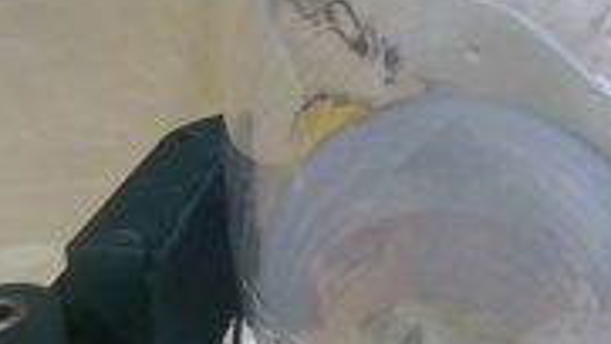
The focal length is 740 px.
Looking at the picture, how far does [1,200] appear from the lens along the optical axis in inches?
7.69

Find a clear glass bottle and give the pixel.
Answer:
(521, 217)

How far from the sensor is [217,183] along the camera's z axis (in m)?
0.08

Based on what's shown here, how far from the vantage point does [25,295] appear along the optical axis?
68mm

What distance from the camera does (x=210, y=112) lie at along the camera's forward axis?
225 millimetres

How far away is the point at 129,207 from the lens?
0.251 feet

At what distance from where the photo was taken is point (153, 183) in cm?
8.1

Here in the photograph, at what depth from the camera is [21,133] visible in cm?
18.5

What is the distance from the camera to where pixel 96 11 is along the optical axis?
6.81 inches
